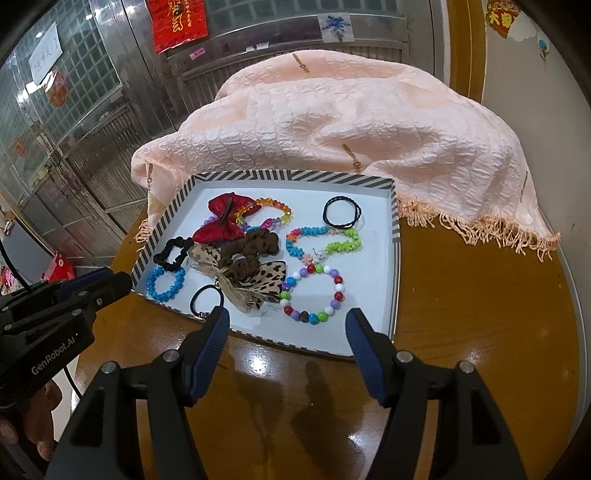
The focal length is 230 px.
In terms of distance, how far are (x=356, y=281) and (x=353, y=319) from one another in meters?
0.143

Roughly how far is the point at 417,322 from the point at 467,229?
0.532 feet

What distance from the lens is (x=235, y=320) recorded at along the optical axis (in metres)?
0.240

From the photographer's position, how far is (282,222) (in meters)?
0.301

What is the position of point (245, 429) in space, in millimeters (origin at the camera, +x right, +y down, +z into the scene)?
(-40, 175, 170)

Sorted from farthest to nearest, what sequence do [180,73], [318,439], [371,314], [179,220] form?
[180,73]
[179,220]
[371,314]
[318,439]

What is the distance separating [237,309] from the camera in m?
0.246

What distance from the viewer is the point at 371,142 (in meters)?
0.277

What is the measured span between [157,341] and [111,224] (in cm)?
124.1

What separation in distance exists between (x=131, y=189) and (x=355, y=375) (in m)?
1.094

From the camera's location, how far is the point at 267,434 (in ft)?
0.541

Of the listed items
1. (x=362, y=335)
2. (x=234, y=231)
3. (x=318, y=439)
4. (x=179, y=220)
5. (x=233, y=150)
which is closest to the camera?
(x=362, y=335)

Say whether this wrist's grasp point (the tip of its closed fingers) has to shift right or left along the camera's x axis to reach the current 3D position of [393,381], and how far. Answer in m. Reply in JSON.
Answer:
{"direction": "right", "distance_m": 0.037}

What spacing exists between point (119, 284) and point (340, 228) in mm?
240

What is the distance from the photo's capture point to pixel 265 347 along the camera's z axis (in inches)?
8.64

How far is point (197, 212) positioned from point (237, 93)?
0.265m

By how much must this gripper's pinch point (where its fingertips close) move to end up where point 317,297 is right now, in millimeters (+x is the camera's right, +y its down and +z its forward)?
(32, 11, 109)

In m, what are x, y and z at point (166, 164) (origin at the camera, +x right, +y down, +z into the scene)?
(-0.225, -0.166, 0.361)

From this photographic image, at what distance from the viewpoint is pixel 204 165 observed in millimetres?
346

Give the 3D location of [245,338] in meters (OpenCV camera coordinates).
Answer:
(-0.043, 0.092, 0.229)

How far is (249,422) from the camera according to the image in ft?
0.573

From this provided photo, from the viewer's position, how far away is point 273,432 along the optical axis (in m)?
0.166

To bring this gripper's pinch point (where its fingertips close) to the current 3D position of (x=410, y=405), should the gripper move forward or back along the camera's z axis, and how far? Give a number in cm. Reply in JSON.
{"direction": "back", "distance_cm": 8.0}

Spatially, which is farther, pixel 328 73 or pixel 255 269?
pixel 328 73

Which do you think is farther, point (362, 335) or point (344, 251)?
point (344, 251)

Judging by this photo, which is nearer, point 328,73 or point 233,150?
point 233,150

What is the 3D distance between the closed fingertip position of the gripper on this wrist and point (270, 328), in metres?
0.109
